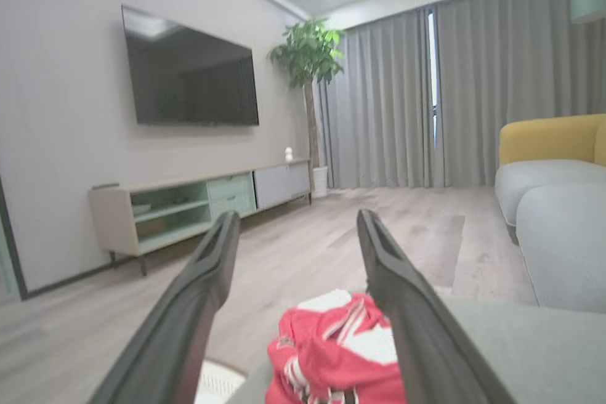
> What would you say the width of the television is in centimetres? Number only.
71.0
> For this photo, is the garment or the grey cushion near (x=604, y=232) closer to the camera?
garment
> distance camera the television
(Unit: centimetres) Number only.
221.3
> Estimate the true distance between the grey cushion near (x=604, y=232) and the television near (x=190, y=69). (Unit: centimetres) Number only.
238.7
